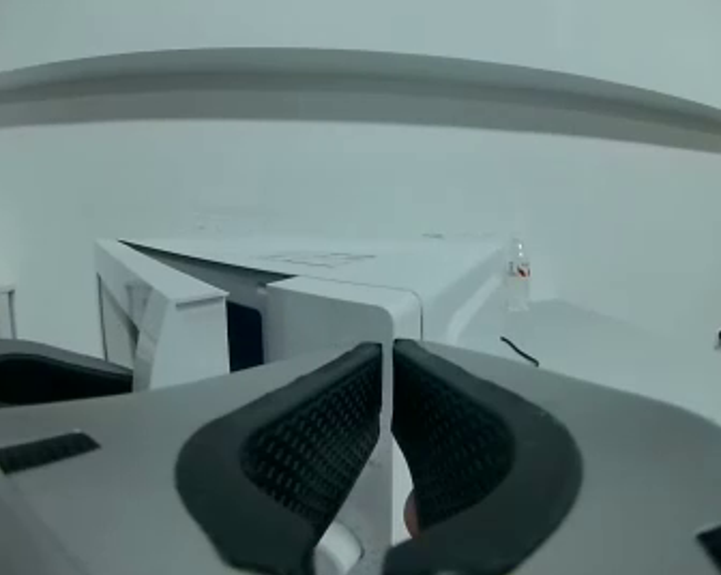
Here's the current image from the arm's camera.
Say whether the surface at <631, 20> sits closer to the lens than the microwave at <329, 284> does. Answer: No.
Looking at this photo, what's the depth of the surface at <138, 234>? Answer in centimeters. Answer in a sentence. Answer: The camera sees the surface at <138, 234> at a depth of 89.5 centimetres.
please estimate depth for the surface at <629, 26>
Answer in centimeters. Answer in a sentence. Answer: The distance between the lens and the surface at <629, 26> is 67.0 centimetres.
Distance of the surface at <258, 155> from the lens? Answer in centimeters. Answer in a sentence. Answer: The surface at <258, 155> is at a depth of 86.1 centimetres.
Find the depth of the surface at <327, 219>. Answer in centimeters. Answer in a sentence. Answer: In camera coordinates, the surface at <327, 219> has a depth of 90.9 centimetres.
what is distance of the surface at <627, 301> to the camera
Answer in centimeters. Answer in a sentence. Answer: The surface at <627, 301> sits 103.5 centimetres from the camera.
the depth at the surface at <267, 11>? Answer in centimeters. Answer in a sentence. Answer: The camera is separated from the surface at <267, 11> by 63.4 centimetres.
If you measured straight from the microwave at <329, 284> to the surface at <627, 301> with a ruler, what would you get? Answer in centimeters. Answer in a sentence. Answer: The actual distance between the microwave at <329, 284> and the surface at <627, 301> is close to 133.3 centimetres.
